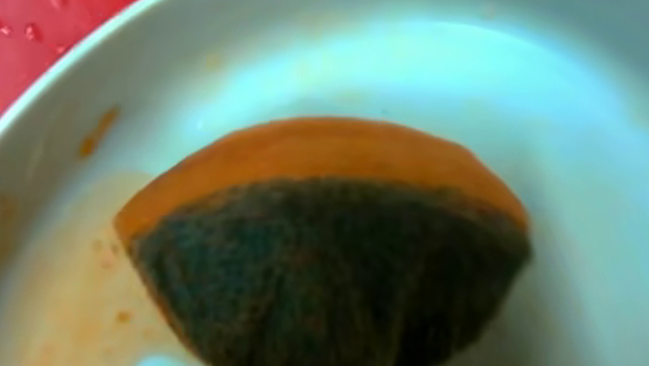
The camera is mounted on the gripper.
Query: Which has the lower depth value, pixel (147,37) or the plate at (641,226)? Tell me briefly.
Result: Of pixel (147,37) and the plate at (641,226), the camera is closer to pixel (147,37).
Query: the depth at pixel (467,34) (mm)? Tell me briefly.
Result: Pixel (467,34) sits 108 mm from the camera.
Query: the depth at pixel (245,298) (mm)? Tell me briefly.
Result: The z-distance from the camera to pixel (245,298) is 75 mm.
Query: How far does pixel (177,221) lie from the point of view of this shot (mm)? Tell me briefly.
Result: Pixel (177,221) appears at a camera distance of 80 mm.
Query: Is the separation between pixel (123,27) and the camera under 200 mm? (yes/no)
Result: Yes
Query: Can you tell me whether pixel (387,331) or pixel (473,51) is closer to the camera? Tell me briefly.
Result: Between pixel (387,331) and pixel (473,51), the one that comes first in depth is pixel (387,331).
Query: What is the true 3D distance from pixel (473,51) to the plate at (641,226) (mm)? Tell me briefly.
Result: distance from pixel (473,51) to the plate at (641,226) is roughly 55 mm
